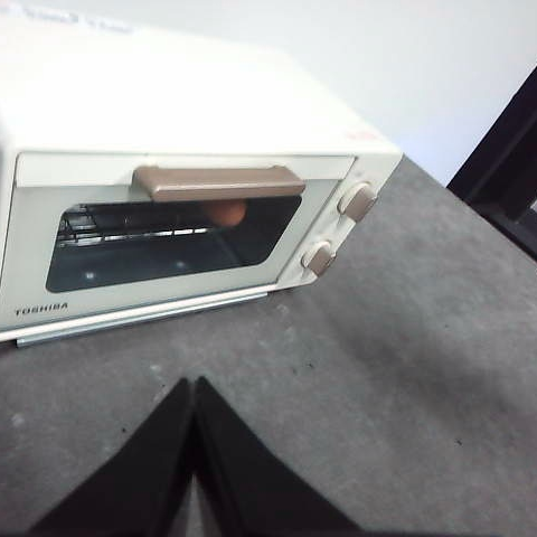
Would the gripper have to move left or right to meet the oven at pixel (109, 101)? left
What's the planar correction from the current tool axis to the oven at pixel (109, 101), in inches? left by 2.3, then up by 2.2
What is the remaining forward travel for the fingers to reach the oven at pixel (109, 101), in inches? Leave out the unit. 10.1
